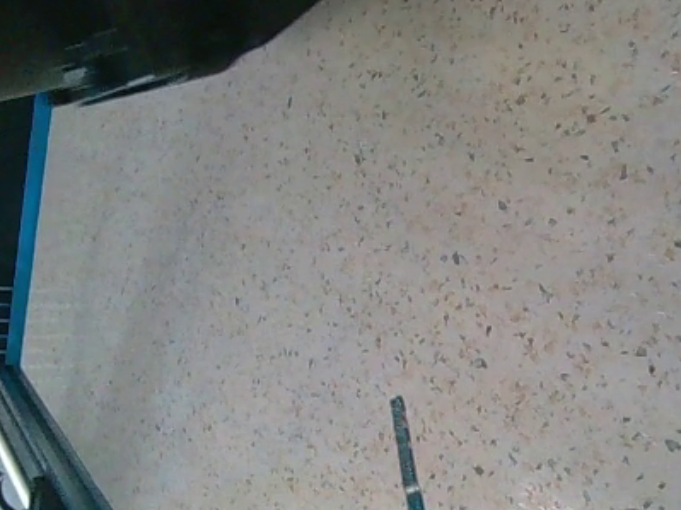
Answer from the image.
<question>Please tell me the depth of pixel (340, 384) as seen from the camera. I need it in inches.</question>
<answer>11.2</answer>
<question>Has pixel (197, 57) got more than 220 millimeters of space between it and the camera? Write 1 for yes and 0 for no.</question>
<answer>0</answer>
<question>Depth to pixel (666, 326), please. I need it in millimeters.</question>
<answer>173</answer>
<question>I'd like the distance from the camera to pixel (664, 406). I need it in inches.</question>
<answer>6.7</answer>
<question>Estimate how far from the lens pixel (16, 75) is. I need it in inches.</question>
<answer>6.0</answer>
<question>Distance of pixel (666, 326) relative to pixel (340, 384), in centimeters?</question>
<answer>14.7</answer>
